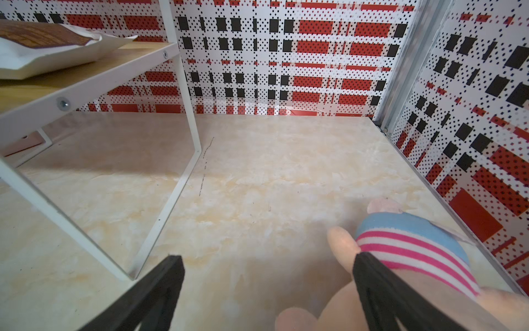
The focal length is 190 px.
Relative to where the hand is now, is the plush toy left or right?
Right
Would the gripper still be short of the plush toy after advancing 15 millimeters in the direction it points?
Yes
